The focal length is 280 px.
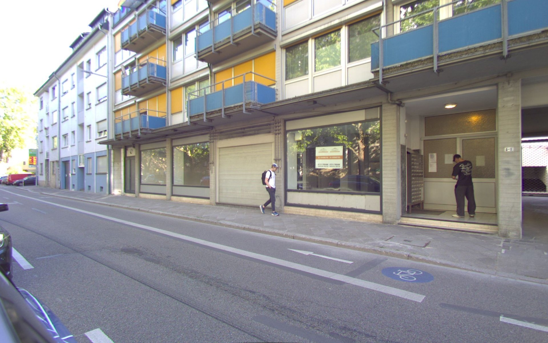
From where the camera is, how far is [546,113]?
31.3ft

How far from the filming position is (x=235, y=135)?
12253 millimetres

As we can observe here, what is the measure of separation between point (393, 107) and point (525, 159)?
10.0ft

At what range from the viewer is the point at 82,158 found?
26.6 meters

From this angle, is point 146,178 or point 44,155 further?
point 44,155

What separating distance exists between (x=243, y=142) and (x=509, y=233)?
29.0ft

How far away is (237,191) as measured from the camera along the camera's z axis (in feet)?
39.9

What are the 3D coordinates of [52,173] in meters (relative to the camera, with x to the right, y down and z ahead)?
(-26.00, 0.30, 34.11)

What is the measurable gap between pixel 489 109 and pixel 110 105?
22.7 metres

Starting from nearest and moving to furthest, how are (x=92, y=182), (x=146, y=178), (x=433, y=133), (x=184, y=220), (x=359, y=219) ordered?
1. (x=359, y=219)
2. (x=433, y=133)
3. (x=184, y=220)
4. (x=146, y=178)
5. (x=92, y=182)

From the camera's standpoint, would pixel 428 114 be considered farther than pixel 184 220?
No

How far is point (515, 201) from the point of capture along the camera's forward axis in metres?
6.13

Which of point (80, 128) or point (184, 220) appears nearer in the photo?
point (184, 220)

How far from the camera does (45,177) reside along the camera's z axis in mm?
36563

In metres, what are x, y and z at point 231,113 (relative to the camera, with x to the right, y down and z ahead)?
(-1.41, -2.00, 10.36)

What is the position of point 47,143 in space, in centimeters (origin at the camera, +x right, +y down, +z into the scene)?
(-2872, -335, 3676)

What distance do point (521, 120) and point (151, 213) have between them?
40.6ft

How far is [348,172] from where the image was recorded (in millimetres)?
14356

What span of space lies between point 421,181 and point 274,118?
5533mm

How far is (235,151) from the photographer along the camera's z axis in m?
12.3

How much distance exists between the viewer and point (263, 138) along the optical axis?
1116 cm

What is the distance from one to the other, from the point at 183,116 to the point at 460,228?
12857 mm

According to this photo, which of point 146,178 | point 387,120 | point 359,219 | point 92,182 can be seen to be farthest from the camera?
point 92,182
